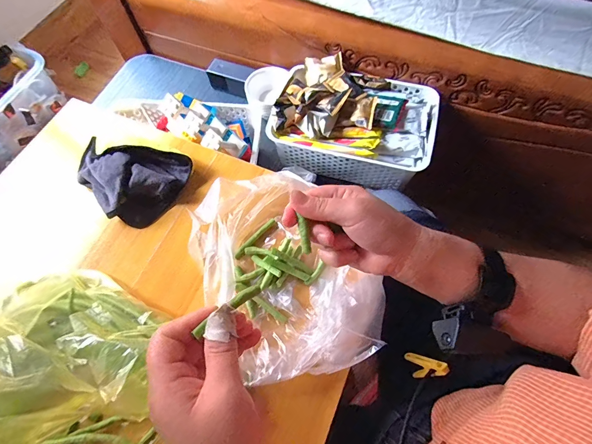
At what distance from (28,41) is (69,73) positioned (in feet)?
0.527

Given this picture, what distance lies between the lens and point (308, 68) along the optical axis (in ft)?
2.228

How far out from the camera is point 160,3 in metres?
0.739

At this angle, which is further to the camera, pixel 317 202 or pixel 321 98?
pixel 321 98

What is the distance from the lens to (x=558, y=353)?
1.081 feet

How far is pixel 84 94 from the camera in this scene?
1386mm

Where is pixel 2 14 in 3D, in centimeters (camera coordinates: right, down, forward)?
(-99.3, -70.2, 108.3)

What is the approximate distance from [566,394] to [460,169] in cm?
68.4

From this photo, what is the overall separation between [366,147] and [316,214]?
331 millimetres

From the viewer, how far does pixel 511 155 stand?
28.38 inches

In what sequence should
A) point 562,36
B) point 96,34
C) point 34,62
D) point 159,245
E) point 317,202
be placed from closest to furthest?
point 317,202 < point 159,245 < point 562,36 < point 34,62 < point 96,34

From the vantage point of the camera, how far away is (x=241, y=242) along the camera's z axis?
1.457 ft

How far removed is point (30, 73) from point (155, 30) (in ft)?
1.833

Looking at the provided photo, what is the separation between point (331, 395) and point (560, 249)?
3.165 ft

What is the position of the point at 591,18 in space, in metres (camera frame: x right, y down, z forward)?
(0.480, -0.330, 0.520)

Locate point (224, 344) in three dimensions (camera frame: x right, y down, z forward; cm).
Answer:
(-5.1, 8.7, 22.7)

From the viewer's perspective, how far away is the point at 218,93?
2.764 ft

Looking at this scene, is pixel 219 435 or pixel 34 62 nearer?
pixel 219 435

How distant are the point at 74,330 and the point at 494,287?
422 millimetres

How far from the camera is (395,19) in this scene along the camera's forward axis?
0.606 m

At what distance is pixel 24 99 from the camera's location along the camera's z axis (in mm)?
1010

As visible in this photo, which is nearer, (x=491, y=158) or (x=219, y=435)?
(x=219, y=435)

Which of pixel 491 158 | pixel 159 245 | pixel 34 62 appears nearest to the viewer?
pixel 159 245
